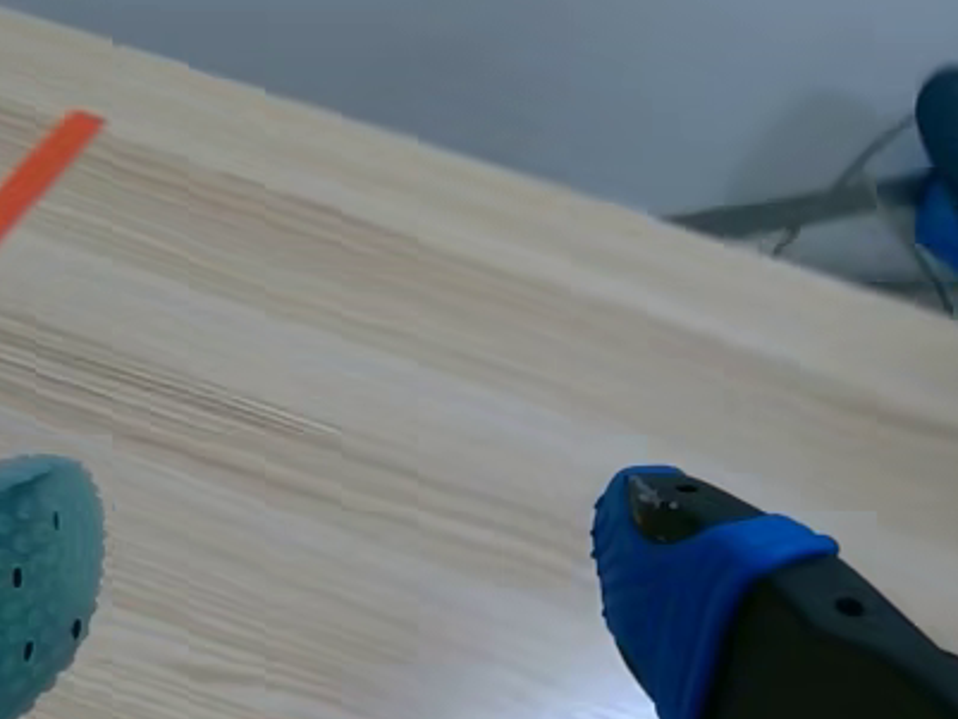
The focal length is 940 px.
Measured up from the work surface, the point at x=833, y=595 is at 24.2 centimetres.
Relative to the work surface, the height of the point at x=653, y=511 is 22.8 centimetres.
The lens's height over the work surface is 32.0 centimetres.
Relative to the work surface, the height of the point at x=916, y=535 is 0.0 centimetres.
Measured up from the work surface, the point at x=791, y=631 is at 24.0 centimetres.
